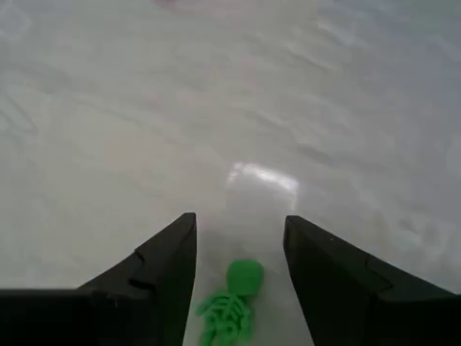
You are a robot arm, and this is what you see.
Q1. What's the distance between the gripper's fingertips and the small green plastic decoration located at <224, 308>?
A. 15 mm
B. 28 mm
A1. B

